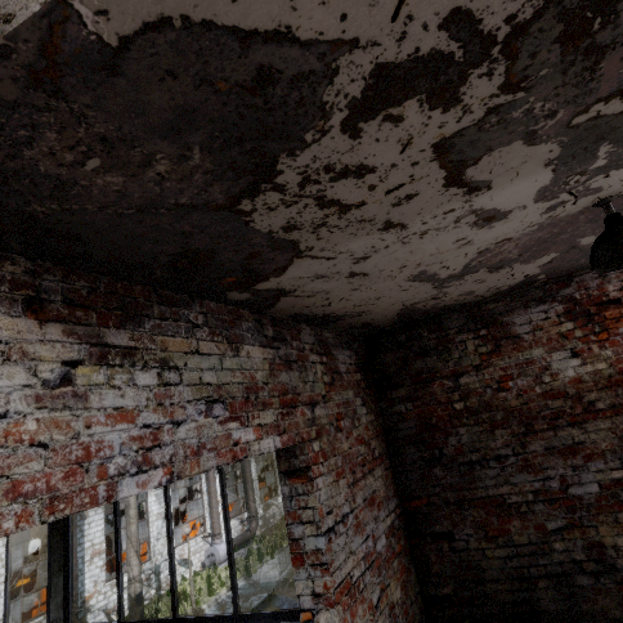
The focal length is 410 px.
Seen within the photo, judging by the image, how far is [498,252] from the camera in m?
2.94

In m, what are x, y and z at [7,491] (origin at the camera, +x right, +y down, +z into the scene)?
(-1.01, 0.59, 1.52)

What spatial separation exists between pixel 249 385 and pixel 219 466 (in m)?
0.59

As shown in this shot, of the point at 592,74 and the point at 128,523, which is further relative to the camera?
the point at 128,523

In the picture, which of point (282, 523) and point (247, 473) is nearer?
point (247, 473)

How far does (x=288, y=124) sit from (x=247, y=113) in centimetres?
13

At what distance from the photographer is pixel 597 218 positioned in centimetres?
261

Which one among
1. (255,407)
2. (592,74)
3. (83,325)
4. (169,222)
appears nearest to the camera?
(592,74)

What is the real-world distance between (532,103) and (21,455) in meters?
2.17

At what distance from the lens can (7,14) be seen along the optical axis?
0.86 metres

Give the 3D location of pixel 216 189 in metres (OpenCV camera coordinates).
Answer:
(-0.34, -0.45, 1.52)

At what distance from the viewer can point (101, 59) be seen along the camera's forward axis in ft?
3.05

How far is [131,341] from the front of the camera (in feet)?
6.96

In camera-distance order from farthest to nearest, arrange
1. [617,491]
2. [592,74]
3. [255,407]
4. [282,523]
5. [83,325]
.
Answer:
1. [282,523]
2. [617,491]
3. [255,407]
4. [83,325]
5. [592,74]

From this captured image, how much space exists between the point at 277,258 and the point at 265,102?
116 cm

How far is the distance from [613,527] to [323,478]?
295cm

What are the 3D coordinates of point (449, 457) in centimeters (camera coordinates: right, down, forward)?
(158, 163, 471)

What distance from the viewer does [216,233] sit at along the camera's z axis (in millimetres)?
1852

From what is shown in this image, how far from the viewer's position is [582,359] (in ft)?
13.8

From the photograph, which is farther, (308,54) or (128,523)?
(128,523)

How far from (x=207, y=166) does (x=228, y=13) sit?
0.56 meters

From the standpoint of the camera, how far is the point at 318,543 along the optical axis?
3209mm

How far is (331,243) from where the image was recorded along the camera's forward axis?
220 centimetres
